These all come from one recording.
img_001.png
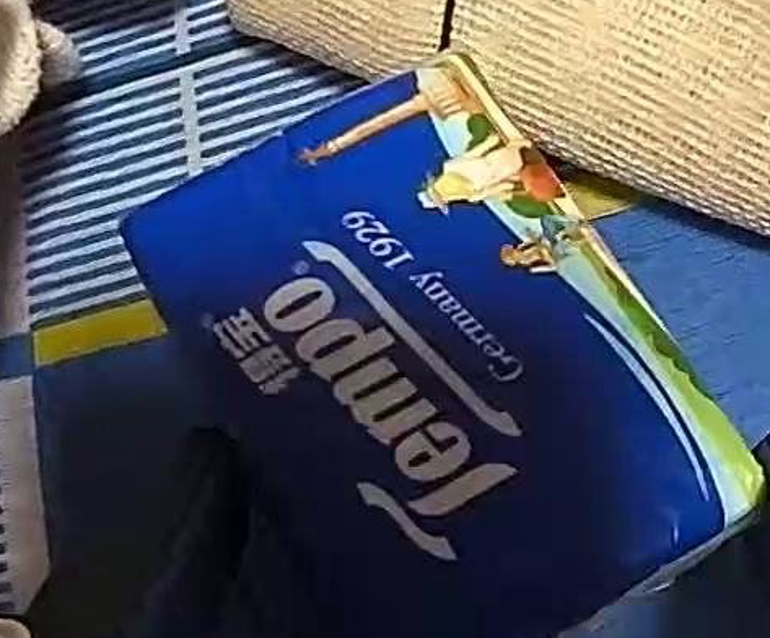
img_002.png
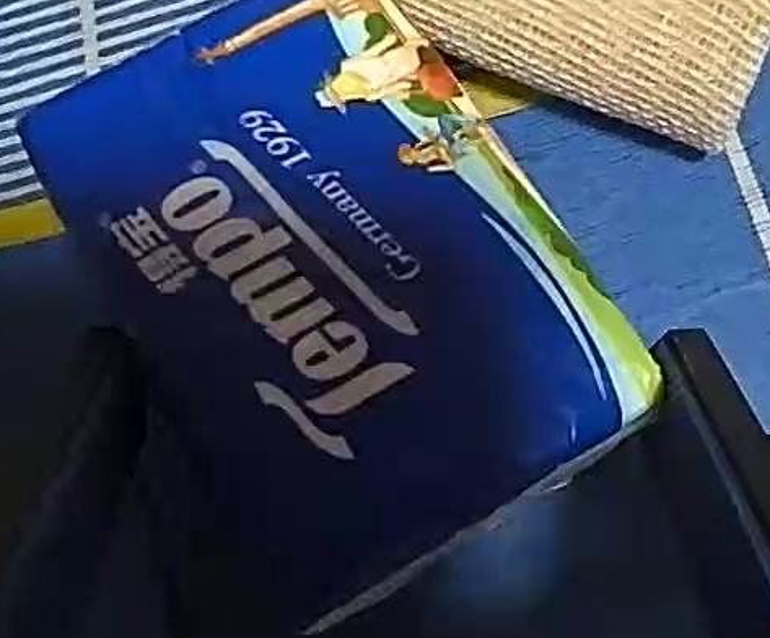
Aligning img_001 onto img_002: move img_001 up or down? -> up
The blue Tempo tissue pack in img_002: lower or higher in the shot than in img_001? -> higher
